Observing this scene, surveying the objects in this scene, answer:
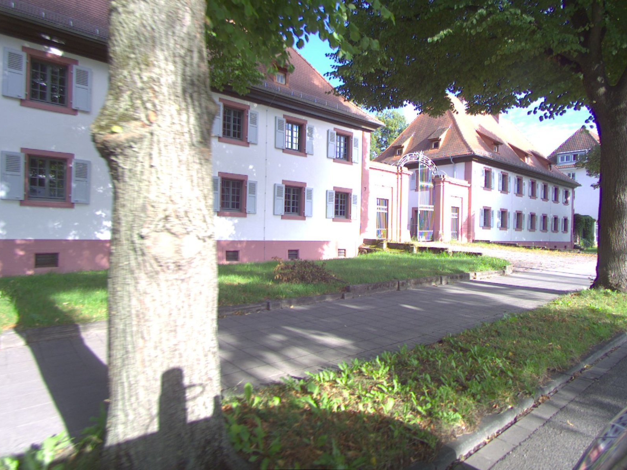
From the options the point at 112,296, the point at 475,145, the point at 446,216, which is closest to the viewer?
the point at 112,296

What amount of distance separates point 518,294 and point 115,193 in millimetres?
12434

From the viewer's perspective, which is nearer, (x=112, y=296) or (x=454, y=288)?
(x=112, y=296)

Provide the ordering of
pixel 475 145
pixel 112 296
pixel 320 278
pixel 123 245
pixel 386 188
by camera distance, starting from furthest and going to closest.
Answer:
pixel 475 145
pixel 386 188
pixel 123 245
pixel 320 278
pixel 112 296

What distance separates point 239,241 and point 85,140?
656 cm

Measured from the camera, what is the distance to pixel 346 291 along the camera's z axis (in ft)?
25.8

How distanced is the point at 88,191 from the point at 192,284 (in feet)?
23.0

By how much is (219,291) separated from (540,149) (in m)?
46.8

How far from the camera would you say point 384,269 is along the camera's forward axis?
10.8 m

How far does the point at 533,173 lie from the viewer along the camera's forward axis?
117ft

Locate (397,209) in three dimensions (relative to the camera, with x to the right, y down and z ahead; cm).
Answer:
(511, -149, 2368)

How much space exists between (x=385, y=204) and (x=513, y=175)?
1649cm

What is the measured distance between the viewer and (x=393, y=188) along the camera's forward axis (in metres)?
23.5

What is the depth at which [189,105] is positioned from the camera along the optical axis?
6.61 feet

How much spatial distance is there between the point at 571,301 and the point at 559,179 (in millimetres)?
38423

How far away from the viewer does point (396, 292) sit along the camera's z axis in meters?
8.39

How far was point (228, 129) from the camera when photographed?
222 centimetres

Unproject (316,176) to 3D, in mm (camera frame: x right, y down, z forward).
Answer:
(177, -2759, 19064)

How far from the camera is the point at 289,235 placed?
59.3 feet

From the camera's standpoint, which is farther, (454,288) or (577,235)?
(577,235)

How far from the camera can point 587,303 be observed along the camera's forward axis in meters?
7.19

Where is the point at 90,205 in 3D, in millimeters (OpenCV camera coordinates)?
(-7346, -926, 12759)

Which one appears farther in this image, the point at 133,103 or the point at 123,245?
the point at 123,245
